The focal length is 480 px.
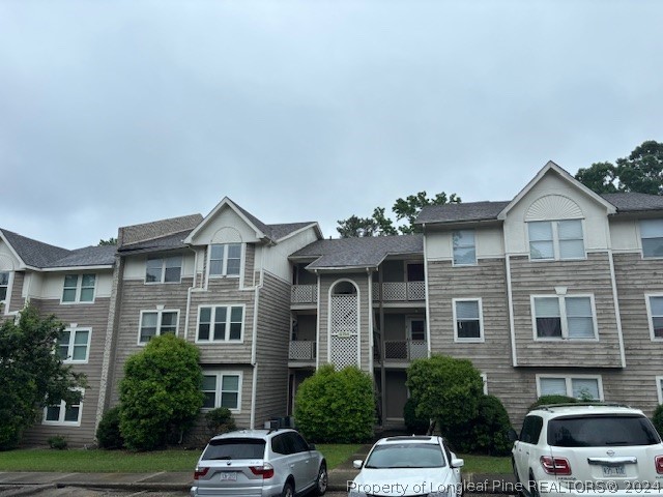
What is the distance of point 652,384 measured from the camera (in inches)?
703

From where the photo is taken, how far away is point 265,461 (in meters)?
9.59

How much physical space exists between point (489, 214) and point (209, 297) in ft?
44.4

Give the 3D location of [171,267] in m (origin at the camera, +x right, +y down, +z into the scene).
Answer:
(-8.46, 1.01, 25.19)

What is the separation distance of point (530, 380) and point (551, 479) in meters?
12.1

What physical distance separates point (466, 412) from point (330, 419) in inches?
228

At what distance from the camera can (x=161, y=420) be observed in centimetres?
2008

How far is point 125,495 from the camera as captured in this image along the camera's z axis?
12766 mm

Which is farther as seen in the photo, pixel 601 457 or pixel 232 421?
pixel 232 421

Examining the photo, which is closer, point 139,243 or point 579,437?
point 579,437

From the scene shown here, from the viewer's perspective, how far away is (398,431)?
2194 cm

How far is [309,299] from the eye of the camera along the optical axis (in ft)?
82.7

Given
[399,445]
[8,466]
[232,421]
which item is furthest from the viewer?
[232,421]

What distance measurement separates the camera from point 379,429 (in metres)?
22.3

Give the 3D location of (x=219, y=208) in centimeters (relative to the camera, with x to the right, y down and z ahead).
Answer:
(-557, -198, 2362)

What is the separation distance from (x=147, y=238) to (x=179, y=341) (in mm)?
7980

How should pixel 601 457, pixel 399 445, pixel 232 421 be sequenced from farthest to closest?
1. pixel 232 421
2. pixel 399 445
3. pixel 601 457

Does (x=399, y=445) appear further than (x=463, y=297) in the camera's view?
No

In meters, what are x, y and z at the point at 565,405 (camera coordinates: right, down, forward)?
(4.65, 3.12, 9.48)

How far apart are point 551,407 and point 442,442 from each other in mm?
2359

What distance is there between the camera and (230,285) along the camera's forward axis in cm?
2292

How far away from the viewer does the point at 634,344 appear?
18.4 metres

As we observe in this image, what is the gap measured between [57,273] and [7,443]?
8838 millimetres
